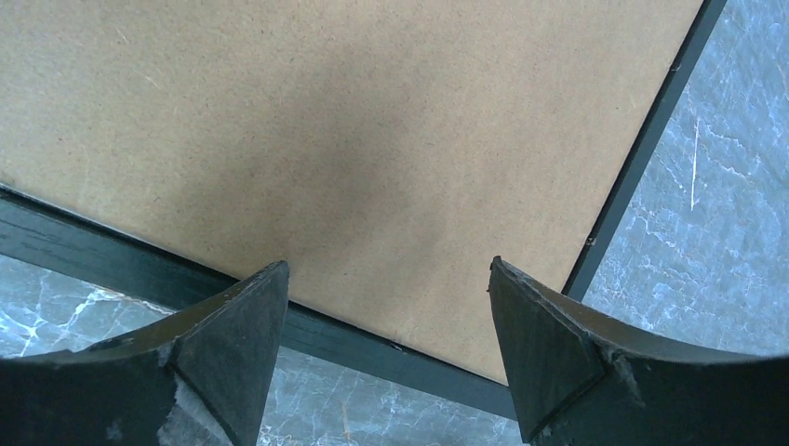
Input: Determine the axial distance between the fingertips and the brown board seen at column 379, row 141.
Output: The remaining forward travel before the fingers are even with the brown board is 2.1 in.
